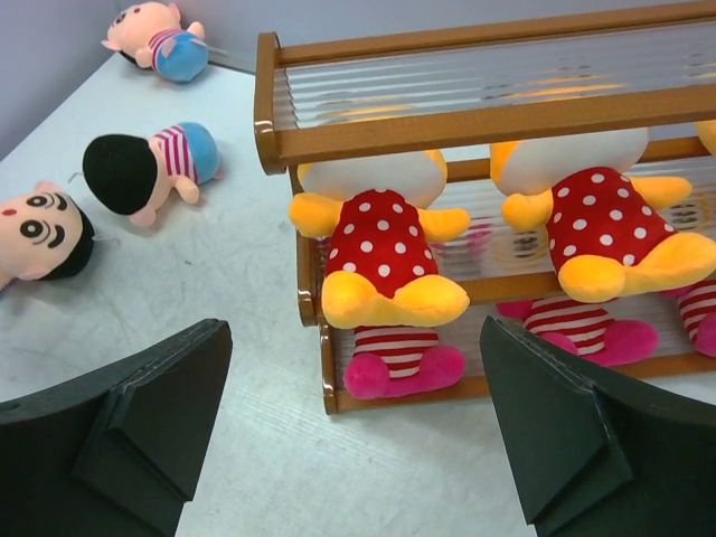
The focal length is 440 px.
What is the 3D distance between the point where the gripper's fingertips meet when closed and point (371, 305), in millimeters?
133

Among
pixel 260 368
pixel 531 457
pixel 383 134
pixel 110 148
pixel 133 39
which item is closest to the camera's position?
pixel 531 457

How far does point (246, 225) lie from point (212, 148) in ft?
0.383

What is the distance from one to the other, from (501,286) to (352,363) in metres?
0.144

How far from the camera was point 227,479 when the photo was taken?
1.417ft

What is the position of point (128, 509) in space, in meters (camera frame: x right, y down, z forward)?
(-0.046, 0.049, 0.088)

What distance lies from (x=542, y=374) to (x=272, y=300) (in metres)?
0.451

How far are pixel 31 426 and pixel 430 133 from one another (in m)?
0.226

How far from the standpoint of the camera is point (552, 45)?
0.948 ft

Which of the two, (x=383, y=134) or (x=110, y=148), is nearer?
(x=383, y=134)

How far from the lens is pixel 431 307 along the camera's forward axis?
0.279 m

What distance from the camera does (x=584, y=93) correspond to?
0.268 m

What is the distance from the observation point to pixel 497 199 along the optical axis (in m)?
0.388

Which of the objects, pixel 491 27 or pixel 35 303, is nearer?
pixel 491 27

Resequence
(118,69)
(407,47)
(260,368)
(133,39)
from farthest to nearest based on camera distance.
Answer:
(118,69), (133,39), (260,368), (407,47)

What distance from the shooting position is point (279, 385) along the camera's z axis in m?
0.476

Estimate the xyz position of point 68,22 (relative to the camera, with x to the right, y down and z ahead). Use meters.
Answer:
(-0.484, -0.411, 0.734)

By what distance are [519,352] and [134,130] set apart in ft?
2.424

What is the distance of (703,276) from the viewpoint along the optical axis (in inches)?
10.81

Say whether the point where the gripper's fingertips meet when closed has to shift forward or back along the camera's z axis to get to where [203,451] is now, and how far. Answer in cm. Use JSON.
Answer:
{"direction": "back", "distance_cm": 2.0}

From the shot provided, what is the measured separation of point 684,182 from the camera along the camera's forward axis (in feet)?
1.044

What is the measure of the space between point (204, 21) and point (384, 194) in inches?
25.04

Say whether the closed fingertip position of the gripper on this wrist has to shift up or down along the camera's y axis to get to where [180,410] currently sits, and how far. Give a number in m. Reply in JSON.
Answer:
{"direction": "down", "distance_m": 0.018}

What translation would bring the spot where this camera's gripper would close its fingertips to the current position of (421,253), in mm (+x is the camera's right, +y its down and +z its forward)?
(48, -28, 154)

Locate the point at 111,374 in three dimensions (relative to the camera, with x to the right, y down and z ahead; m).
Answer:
(-0.053, 0.023, 0.094)

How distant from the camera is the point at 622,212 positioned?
0.297 m

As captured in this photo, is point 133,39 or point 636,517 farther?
point 133,39
